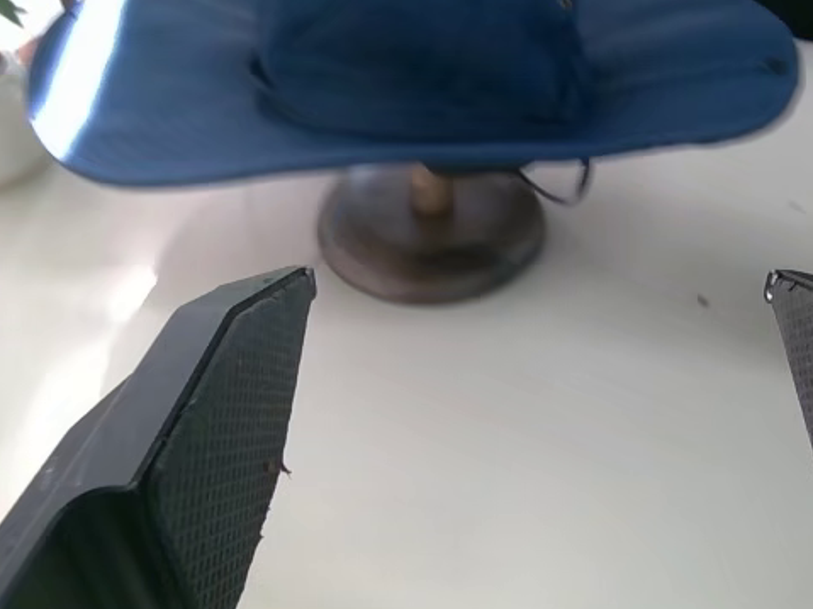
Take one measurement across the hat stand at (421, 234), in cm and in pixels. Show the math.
Real span: about 13.7 cm
Endpoints: (318, 234), (543, 234)
Span in pixels = 543 - 318 = 225 px
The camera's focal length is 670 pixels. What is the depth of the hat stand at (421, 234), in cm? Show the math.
Depth = focal length * real span / span in pixels = 670 * 13.7 / 225 = 40.8 cm
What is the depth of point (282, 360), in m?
0.09
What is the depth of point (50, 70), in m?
0.28
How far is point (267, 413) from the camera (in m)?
0.08
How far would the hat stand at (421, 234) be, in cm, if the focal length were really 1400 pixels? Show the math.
Depth = focal length * real span / span in pixels = 1400 * 13.7 / 225 = 85.2 cm
